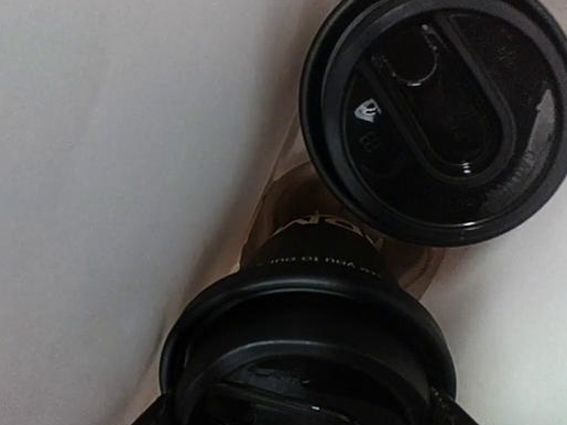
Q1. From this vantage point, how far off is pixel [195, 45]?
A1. About 11.3 centimetres

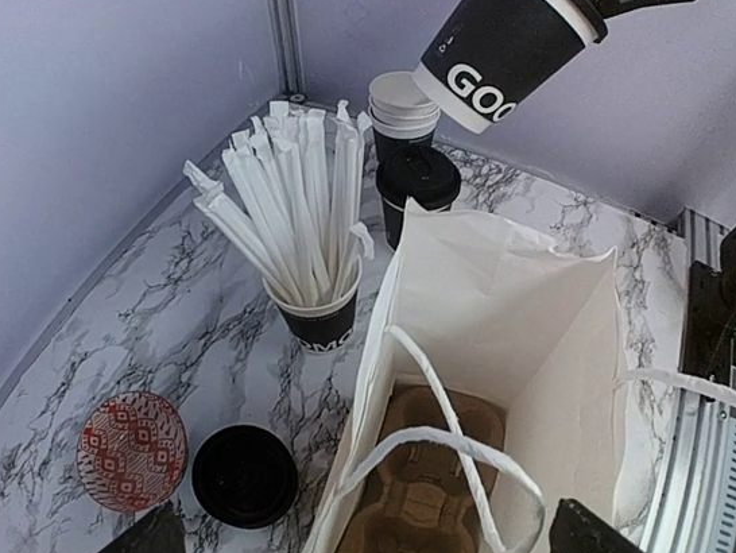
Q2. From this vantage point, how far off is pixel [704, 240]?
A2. About 56.7 centimetres

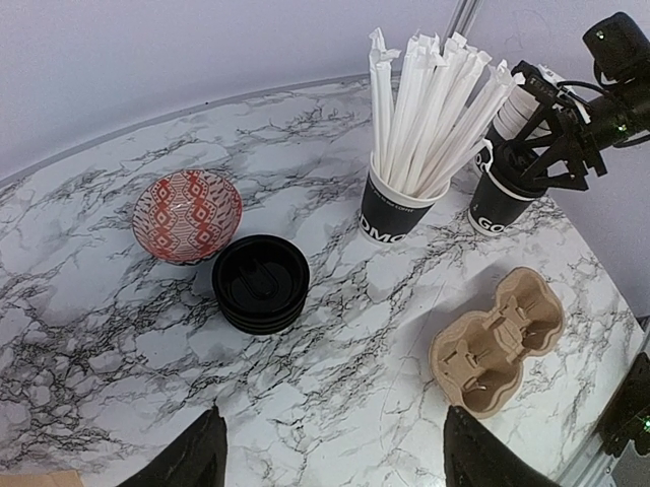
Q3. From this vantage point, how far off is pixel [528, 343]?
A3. About 34.7 centimetres

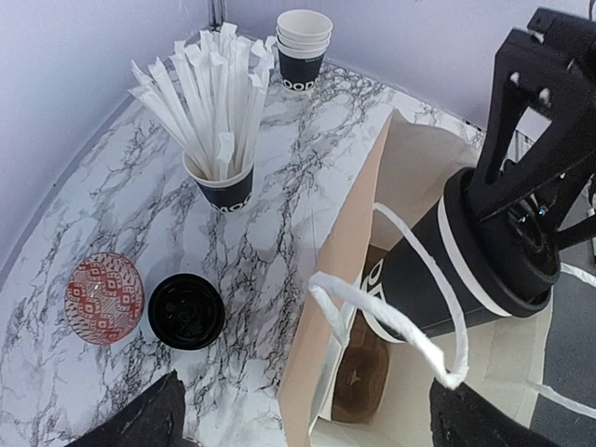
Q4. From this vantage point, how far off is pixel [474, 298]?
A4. About 12.9 centimetres

